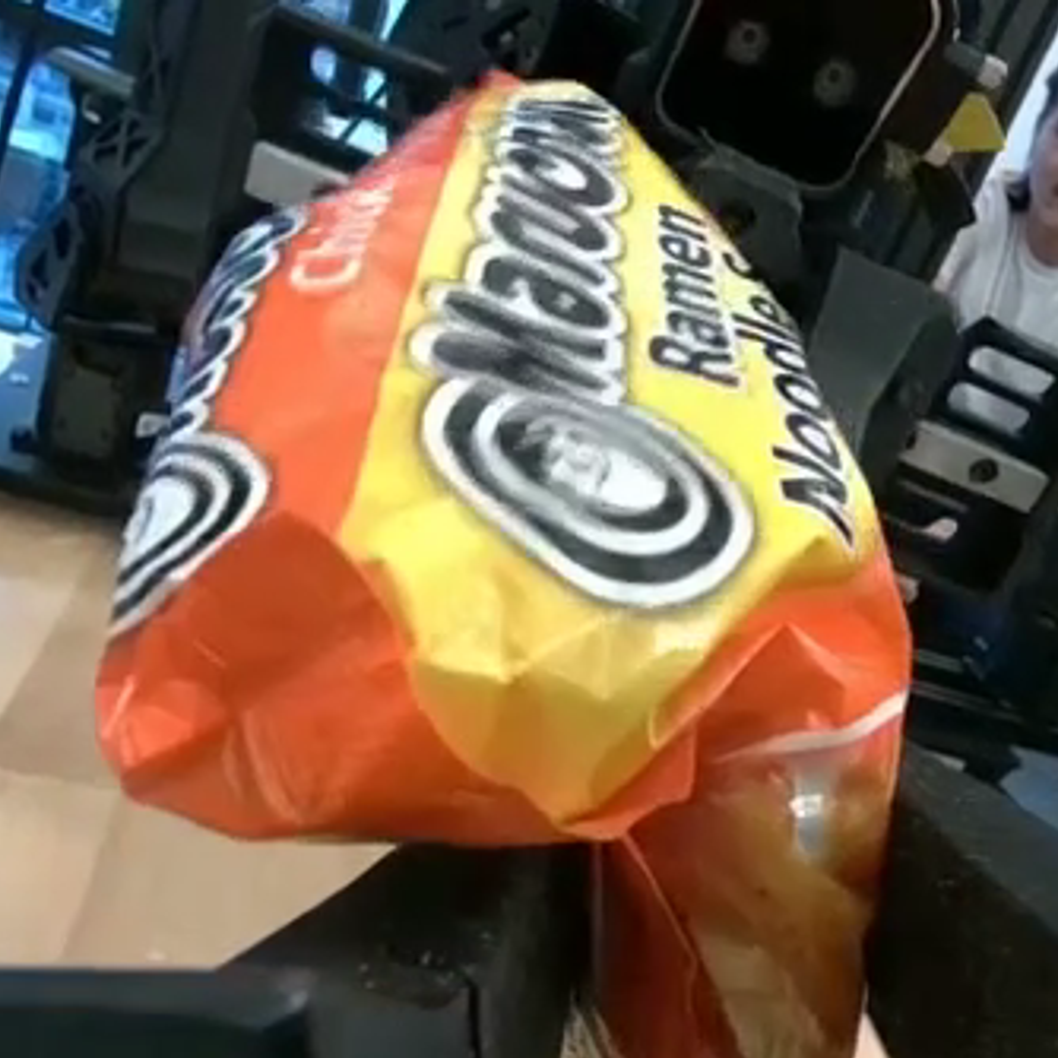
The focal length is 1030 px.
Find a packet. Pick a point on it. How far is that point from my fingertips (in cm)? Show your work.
Where the fingertips would meet: at (706, 759), depth: about 11.0 cm
Packet: at (514, 616), depth: about 6.9 cm
Forward = object depth - fingertip depth = 6.9 - 11.0 = -4.1 cm
Right of the fingertips: about -1.7 cm
Down from the fingertips: about -1.7 cm
Total distance = sqrt(forward^2 + right^2 + down^2) = sqrt((-4.1)^2 + (-1.7)^2 + (-1.7)^2) = 4.8 cm
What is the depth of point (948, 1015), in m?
0.076
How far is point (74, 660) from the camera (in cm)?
41.2
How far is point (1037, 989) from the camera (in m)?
0.064
